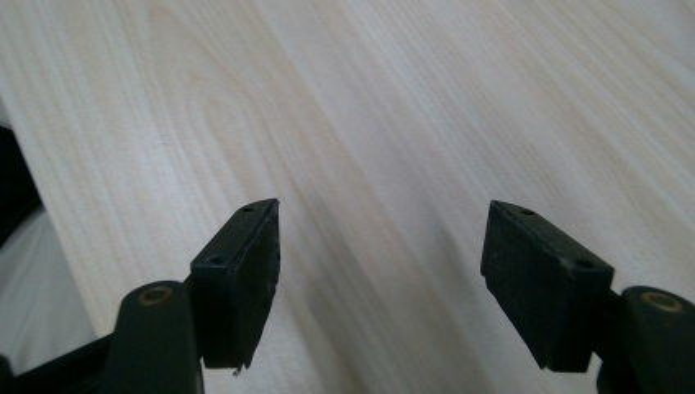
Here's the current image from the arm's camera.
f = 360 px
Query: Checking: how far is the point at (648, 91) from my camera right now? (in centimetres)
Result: 13.0 centimetres
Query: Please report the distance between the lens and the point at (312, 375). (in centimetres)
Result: 11.8 centimetres
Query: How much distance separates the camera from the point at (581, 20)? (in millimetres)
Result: 137 millimetres
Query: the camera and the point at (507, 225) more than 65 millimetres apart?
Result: yes
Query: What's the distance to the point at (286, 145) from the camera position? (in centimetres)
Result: 13.3 centimetres
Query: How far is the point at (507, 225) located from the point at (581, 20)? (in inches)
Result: 4.1 inches
